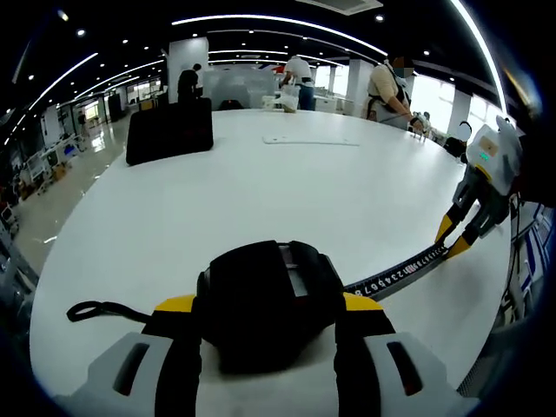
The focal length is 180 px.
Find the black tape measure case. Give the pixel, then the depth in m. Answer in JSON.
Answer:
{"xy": [265, 300], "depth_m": 0.067}

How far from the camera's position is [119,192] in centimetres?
25.7

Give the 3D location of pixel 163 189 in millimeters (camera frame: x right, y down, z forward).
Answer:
(-185, -36, 268)

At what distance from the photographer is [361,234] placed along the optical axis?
0.730 feet

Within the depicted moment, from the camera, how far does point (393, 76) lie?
1032mm

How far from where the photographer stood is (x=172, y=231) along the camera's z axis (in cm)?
20.2

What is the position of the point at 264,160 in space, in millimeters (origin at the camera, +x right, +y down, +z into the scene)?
(-19, -106, 369)

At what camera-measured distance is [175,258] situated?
0.567 ft

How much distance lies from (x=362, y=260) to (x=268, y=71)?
50.24 inches

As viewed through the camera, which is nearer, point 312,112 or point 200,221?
point 200,221

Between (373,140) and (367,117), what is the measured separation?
0.964m

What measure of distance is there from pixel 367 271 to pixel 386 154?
19.53 inches

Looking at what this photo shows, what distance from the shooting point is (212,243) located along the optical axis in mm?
194

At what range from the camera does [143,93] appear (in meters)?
3.582

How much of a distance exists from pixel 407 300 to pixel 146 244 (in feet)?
1.013

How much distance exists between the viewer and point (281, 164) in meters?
0.358

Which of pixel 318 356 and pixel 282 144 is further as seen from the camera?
pixel 282 144

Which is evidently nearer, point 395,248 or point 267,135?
point 395,248
